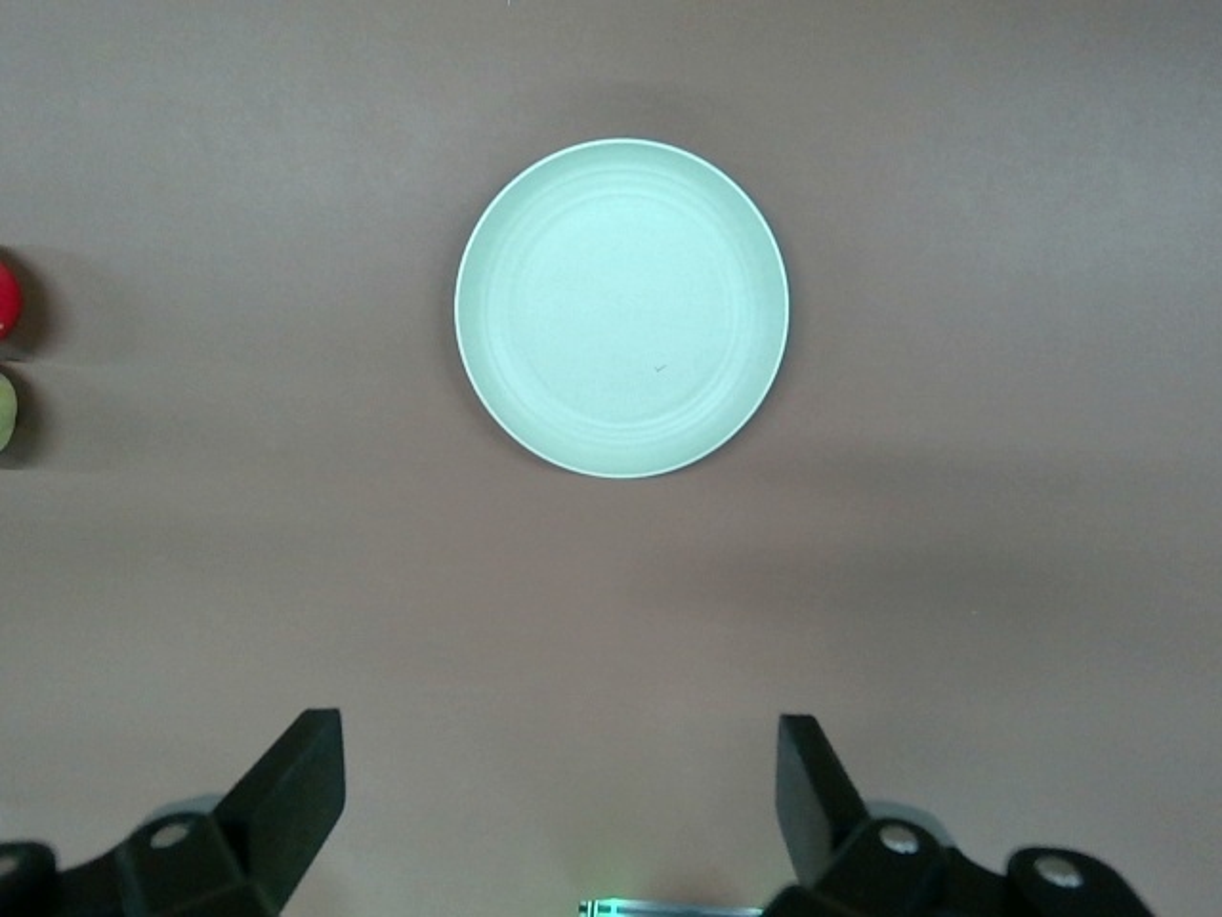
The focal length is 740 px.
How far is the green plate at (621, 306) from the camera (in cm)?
49.5
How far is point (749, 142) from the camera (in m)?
0.494
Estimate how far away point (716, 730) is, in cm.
58.0
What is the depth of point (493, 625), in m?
0.567
